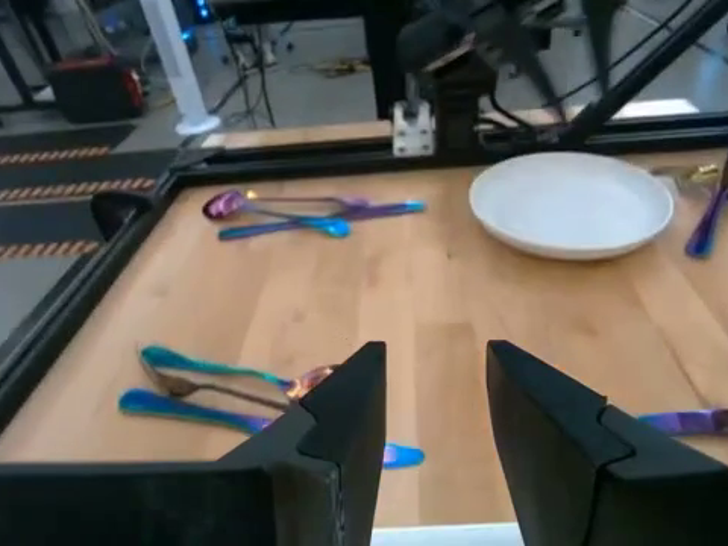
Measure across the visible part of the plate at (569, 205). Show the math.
Real span ≈ 19.2 cm
Edge pixels: (470, 206), (674, 206)
Span in pixels = 674 - 470 = 204 px
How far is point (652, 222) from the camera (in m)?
0.458
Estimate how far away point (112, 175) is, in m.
2.754
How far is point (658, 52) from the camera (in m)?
0.545
